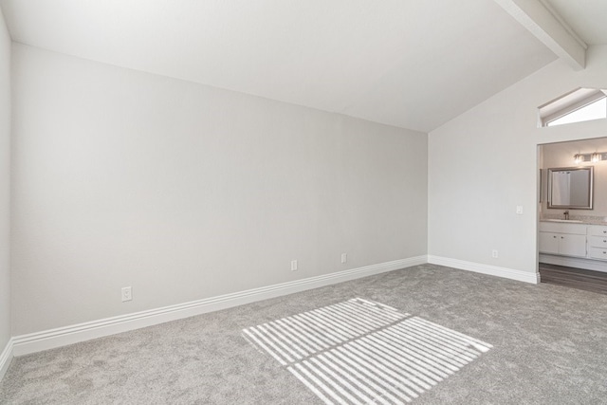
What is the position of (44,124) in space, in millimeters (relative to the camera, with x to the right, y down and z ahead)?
(-2029, -608, 2438)

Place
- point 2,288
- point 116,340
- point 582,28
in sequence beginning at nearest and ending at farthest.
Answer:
point 2,288 → point 116,340 → point 582,28

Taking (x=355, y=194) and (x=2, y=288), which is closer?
(x=2, y=288)

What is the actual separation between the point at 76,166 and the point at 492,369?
3505 mm

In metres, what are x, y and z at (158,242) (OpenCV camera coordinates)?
(-1.37, 0.38, 2.95)

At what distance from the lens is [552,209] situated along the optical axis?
5.83 meters

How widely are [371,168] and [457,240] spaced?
1983mm

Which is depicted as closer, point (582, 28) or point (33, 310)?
point (33, 310)

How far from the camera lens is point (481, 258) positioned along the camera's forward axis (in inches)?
193

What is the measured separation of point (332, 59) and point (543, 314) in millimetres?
3377

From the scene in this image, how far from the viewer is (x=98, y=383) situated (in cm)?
200

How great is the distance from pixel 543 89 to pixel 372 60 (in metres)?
2.68

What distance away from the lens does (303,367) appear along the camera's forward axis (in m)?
2.18

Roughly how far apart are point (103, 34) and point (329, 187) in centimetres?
285

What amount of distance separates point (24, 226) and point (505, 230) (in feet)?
18.4

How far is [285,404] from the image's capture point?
5.87 feet

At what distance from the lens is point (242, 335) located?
269 centimetres

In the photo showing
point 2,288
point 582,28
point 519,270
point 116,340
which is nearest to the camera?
point 2,288

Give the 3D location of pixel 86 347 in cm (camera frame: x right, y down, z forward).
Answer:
(-172, 115, 247)

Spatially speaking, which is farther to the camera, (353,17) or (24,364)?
(353,17)

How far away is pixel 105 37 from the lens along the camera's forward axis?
8.02 feet

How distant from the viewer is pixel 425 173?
5559 millimetres

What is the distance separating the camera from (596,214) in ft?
17.6
